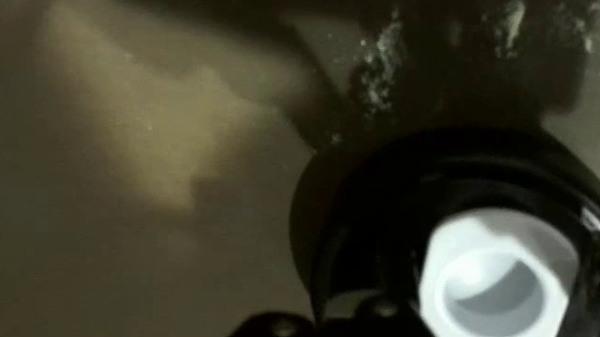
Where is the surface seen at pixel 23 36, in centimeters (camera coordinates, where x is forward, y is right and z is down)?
(21.2, -8.0, -3.8)

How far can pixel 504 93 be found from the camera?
0.185m

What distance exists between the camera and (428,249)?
0.173m

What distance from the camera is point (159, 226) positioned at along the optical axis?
0.230 m

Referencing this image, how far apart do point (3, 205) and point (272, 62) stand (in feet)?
0.358

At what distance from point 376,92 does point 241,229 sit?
0.213 feet

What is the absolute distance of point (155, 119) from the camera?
0.214m

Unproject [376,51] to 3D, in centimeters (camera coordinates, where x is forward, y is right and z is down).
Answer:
(18.9, 2.2, -3.2)

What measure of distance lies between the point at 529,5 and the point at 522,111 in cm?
2.9

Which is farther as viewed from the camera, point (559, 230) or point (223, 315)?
point (223, 315)

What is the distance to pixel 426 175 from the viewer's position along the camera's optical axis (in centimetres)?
17.7

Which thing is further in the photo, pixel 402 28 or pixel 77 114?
pixel 77 114

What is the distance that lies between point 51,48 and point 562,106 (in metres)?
0.148

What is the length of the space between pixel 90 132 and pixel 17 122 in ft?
0.077

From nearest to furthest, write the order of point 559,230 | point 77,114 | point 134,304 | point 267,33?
point 559,230 → point 267,33 → point 77,114 → point 134,304

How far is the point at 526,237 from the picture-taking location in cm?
16.8

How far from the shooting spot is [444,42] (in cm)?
18.3

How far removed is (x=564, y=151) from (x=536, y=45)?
31 mm

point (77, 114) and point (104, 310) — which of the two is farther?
point (104, 310)

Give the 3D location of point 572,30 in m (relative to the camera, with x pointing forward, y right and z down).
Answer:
(0.174, 0.071, -0.036)

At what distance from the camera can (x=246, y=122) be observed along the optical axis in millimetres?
207

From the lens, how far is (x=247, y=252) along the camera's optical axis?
0.226m

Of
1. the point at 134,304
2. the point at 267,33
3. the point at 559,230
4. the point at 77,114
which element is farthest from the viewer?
the point at 134,304
